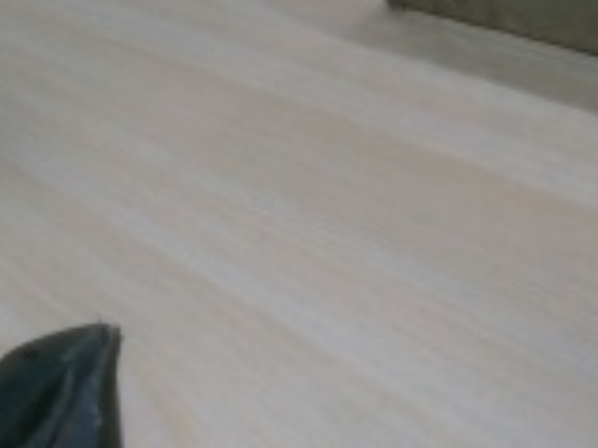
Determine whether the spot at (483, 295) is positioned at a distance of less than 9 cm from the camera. no
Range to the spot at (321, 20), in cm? around 35.0 cm
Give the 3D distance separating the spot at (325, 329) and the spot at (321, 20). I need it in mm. around 173 mm
